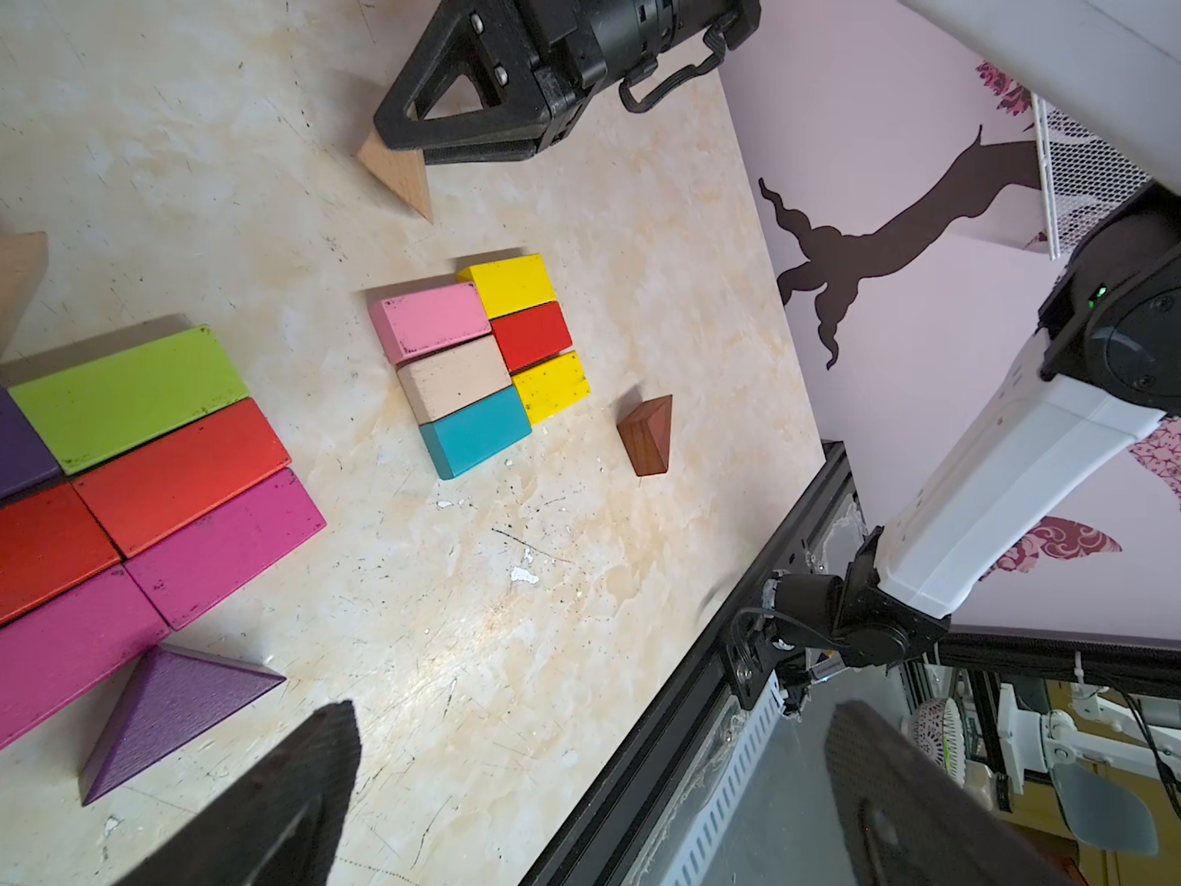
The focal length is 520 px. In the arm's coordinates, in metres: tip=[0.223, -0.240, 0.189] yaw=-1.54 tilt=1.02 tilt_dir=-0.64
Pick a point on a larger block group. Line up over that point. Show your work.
Larger block group: at (83, 497)
Where the gripper would land: (287, 654)
Gap right in the picture: about -0.072 m
Gap up in the picture: about 0.052 m
Picture right, in the arm's axes = (cos(yaw), sin(yaw)) = (cos(-1.54), sin(-1.54)) = (0.031, -1.000)
Picture up, in the arm's axes = (-sin(yaw), cos(yaw)) = (1.000, 0.031)
Move = gap right * picture right + gap up * picture up = -0.072 * (0.031, -1.000) + 0.052 * (1.000, 0.031) = (0.050, 0.074) m
Target = tip + move = (0.223, -0.240) + (0.050, 0.074) = (0.273, -0.166) m
Distance to move = sqrt(0.050^2 + 0.074^2) = 0.089 m
Already lined up (within 0.02 m)? 0.089 >= 0.02, so no
